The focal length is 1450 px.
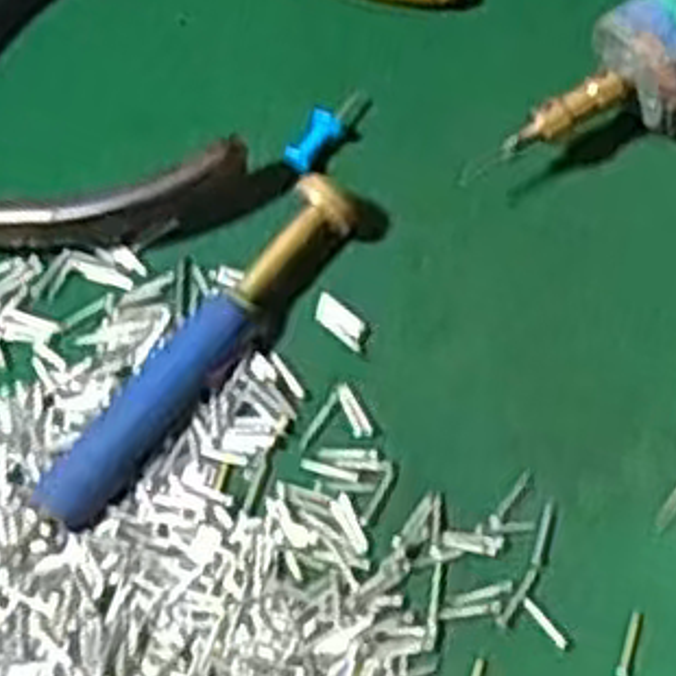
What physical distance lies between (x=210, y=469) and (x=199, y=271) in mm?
44

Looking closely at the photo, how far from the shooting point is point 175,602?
0.286m

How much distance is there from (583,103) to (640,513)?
8.5 cm

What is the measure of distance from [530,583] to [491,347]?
4.9cm

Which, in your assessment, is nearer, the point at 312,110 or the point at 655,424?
the point at 655,424

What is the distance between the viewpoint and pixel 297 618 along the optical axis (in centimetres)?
28.2

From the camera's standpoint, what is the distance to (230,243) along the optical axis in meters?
0.315

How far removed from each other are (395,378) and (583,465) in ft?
0.138

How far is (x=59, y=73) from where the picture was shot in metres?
0.344

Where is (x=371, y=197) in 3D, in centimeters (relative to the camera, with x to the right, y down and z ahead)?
(0.7, -3.1, 31.5)

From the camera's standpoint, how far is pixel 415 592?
281mm

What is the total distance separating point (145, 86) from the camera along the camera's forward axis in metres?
0.338

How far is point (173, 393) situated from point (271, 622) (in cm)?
4.9

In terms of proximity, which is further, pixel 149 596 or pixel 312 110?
pixel 312 110

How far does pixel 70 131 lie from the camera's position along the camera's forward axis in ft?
1.105

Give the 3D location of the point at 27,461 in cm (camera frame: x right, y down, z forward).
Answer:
(-6.1, 2.4, 30.1)

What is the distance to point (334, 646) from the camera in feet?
0.916

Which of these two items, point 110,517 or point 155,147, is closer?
point 110,517

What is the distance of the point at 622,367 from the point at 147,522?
0.324ft

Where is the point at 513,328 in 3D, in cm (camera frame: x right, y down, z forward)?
(3.6, -0.2, 30.1)

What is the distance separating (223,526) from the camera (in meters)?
0.291
